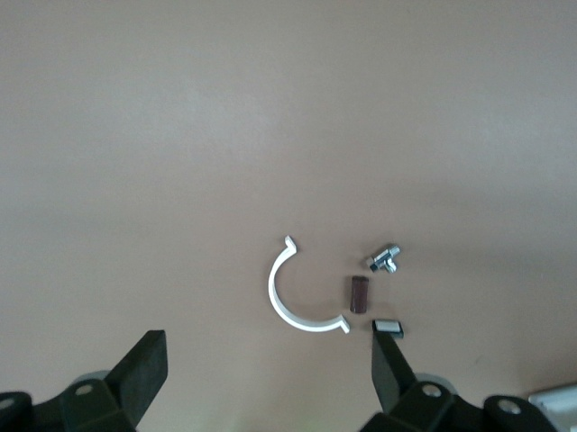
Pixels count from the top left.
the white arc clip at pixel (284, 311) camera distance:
628 millimetres.
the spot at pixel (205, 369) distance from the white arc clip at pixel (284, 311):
209 millimetres.
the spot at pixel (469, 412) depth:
103 millimetres.
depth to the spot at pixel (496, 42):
528 millimetres.
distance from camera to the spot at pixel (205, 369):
681 millimetres.
